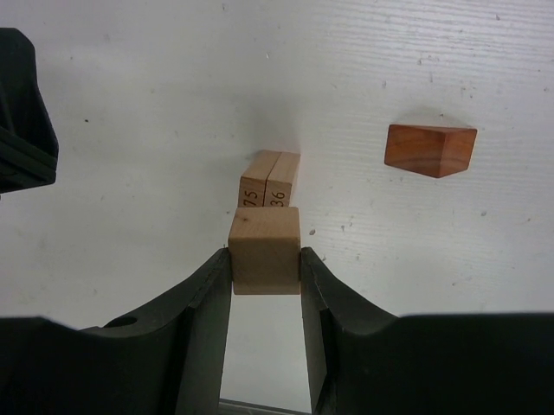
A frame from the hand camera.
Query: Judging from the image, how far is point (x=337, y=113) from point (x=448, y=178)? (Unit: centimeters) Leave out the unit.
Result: 9.5
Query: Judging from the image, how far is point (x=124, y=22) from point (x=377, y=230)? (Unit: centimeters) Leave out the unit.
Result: 24.0
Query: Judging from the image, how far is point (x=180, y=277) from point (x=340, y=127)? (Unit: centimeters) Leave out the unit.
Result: 19.1
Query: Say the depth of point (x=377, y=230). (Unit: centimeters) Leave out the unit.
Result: 27.0
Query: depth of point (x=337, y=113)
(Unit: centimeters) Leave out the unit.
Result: 24.2
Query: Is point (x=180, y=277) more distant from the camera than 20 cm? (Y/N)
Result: Y
